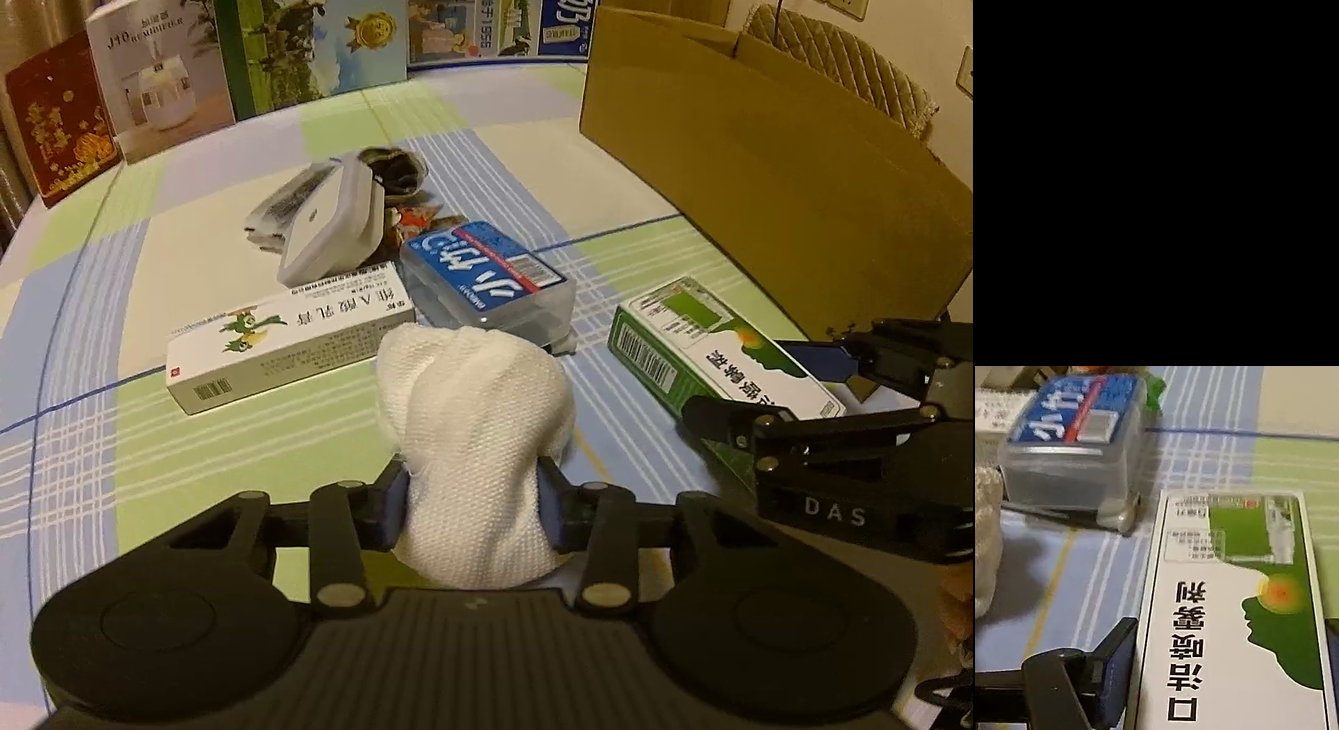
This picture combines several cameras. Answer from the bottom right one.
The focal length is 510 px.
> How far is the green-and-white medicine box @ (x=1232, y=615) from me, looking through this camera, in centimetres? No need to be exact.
13
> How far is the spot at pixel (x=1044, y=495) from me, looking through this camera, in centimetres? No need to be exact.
22
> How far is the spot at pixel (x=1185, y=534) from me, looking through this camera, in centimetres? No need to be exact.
16
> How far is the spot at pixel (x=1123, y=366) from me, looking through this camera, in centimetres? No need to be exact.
31
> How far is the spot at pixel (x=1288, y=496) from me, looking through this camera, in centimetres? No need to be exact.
16
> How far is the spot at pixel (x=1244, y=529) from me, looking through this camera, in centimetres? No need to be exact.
16
